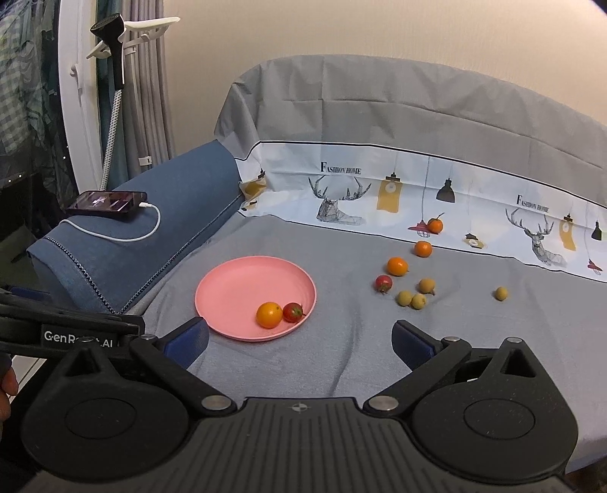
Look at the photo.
Prompt: Would a gripper nudging the blue armrest at (85, 272) straight to the image's closest side edge push it left or right?
Response: Left.

Prompt: To place a cup beside the red tomato at (291, 312) on the side away from the blue armrest at (85, 272), should it go left or right of the red tomato at (291, 312) in the image?
Response: Right.

Prompt: If the robot exchanged the positions of the orange fruit at (268, 315) and the phone at (93, 202), would the phone at (93, 202) appear on the left or right of the orange fruit at (268, 315)?
Response: Right.

Prompt: In which direction, left or right, would the phone at (93, 202) travel across the frame if it were taken away from the middle?
Response: Left.

Prompt: Discarding the one that sits higher in the picture, which of the phone at (93, 202) or the orange fruit at (268, 315) is kept?
Response: The orange fruit.

